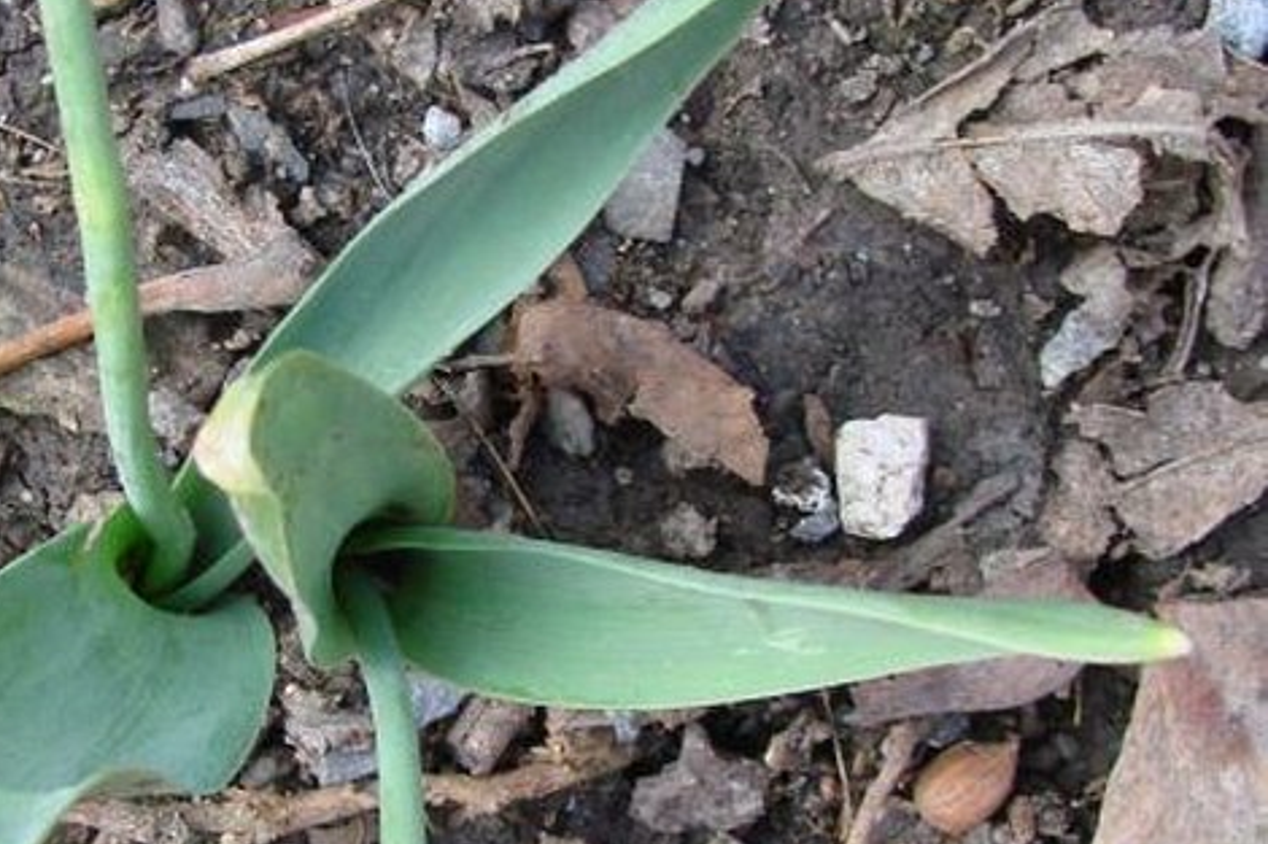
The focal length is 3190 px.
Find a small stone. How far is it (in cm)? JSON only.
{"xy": [880, 473], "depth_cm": 43.3}
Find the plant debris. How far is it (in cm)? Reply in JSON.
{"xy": [643, 381], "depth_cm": 43.6}
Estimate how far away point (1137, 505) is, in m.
0.431
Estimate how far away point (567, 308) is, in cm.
43.8
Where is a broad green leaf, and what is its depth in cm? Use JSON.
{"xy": [697, 626], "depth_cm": 36.1}
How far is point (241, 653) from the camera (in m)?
0.381
